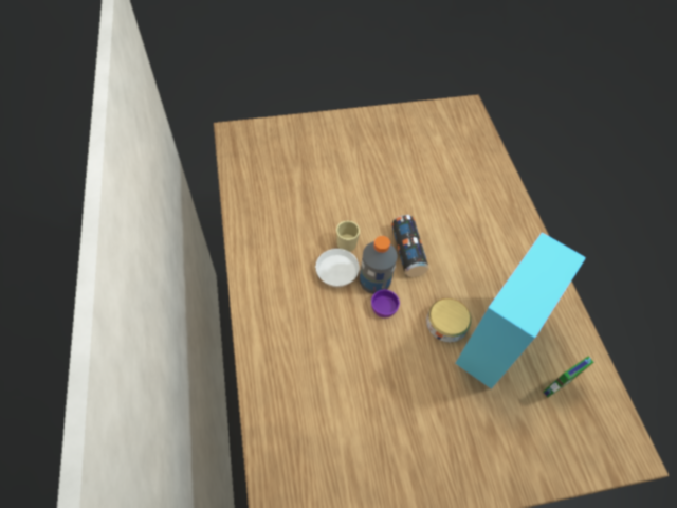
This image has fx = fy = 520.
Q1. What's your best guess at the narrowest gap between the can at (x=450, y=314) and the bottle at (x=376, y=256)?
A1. 0.097 m

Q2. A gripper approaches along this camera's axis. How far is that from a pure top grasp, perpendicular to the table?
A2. 33 degrees

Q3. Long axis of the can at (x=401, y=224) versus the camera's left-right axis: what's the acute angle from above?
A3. 80 degrees

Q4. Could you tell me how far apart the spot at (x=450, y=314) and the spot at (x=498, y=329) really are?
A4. 0.198 m

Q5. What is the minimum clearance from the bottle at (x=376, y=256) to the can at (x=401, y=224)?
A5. 0.026 m

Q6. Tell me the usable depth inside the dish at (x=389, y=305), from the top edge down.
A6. 0.020 m

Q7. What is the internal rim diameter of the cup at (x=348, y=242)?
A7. 0.046 m

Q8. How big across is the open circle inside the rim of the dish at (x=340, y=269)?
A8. 0.089 m

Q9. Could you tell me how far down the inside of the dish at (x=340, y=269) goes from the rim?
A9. 0.015 m

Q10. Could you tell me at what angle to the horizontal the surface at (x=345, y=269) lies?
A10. 0 degrees

